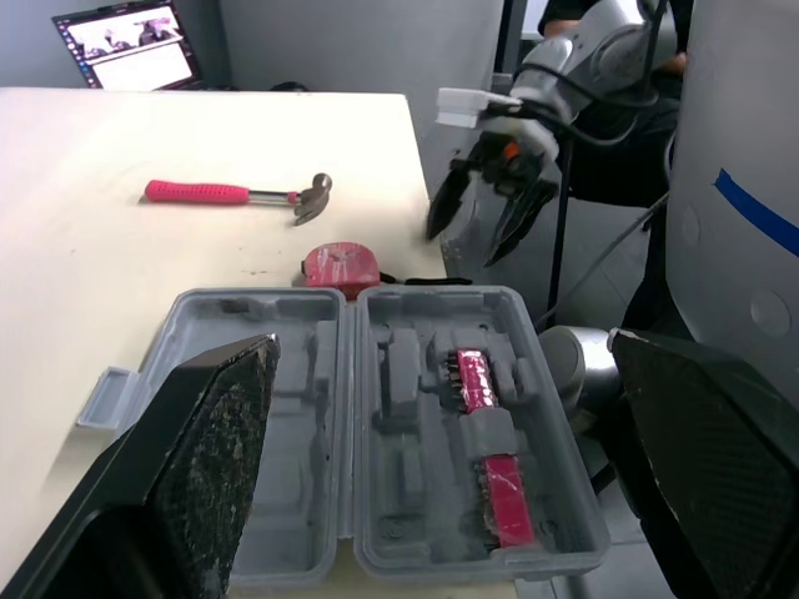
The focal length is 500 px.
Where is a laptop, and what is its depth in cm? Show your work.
Location: (129, 46)
Edges: (66, 47), (188, 44)
Size in the image = √((188 − 66)² + (47 − 44)²) = 122 px
Actual size ≈ 24.0 cm
Depth = focal length × actual size / size in the image = 500 × 24.0 / 122 = 98.4 cm
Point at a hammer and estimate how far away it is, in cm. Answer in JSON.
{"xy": [308, 202], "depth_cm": 46.0}
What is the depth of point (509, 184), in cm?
38.7
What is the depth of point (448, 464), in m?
0.261
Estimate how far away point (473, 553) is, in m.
0.226
